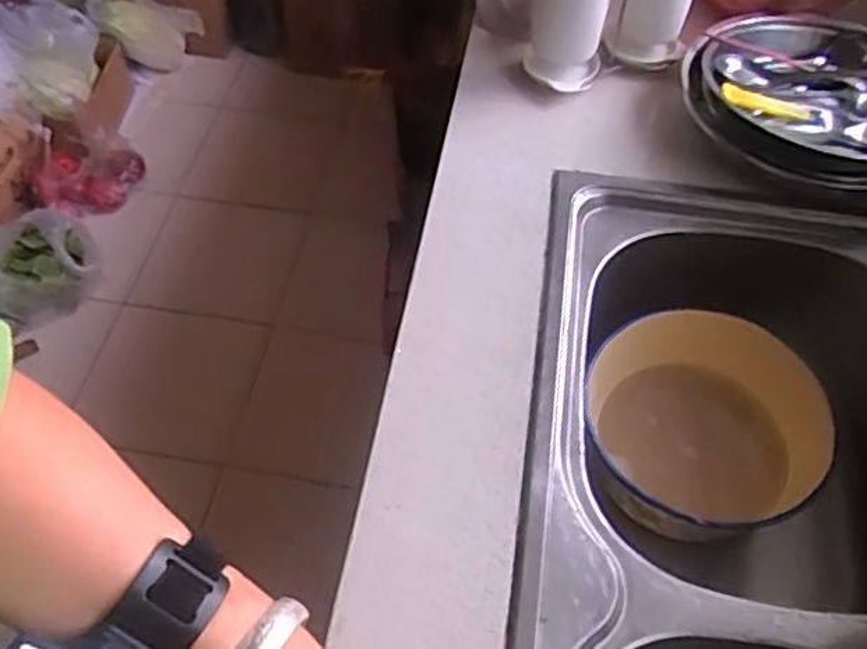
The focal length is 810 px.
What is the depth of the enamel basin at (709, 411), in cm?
75.3
